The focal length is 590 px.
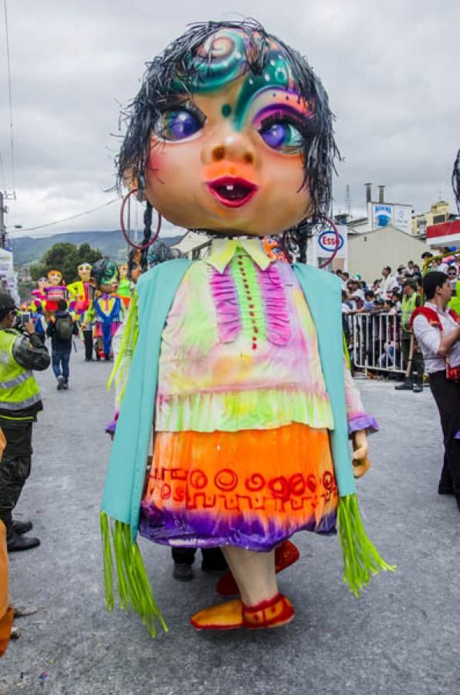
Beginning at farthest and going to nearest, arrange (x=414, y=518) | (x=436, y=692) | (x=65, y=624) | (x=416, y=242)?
1. (x=416, y=242)
2. (x=414, y=518)
3. (x=65, y=624)
4. (x=436, y=692)

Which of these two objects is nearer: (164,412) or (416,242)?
(164,412)

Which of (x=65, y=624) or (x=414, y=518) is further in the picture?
(x=414, y=518)

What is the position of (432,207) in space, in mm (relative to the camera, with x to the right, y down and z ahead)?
(18234, -12607, 53125)

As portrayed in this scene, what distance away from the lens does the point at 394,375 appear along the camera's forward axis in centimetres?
909

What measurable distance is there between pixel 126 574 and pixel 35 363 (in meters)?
1.50

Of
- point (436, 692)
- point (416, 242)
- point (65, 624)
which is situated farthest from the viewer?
point (416, 242)

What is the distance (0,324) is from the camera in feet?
10.9

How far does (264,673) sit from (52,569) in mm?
1280

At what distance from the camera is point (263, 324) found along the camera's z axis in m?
2.06

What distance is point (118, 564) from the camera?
2094 millimetres

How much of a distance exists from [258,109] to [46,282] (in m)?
16.2

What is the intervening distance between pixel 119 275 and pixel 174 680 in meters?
10.4

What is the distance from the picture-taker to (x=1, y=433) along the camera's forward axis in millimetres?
1796

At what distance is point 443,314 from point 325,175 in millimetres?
1907

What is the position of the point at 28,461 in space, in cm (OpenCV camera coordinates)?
(-110, 62, 324)

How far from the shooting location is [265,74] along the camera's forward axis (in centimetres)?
208

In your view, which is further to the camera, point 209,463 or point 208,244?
point 208,244

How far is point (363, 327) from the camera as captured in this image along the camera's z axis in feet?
31.6

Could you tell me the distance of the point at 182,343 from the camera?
205 cm

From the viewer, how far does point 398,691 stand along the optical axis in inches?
73.7

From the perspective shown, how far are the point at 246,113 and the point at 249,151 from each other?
148mm

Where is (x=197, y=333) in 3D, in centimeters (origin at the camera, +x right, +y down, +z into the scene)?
(-11, -5, 204)
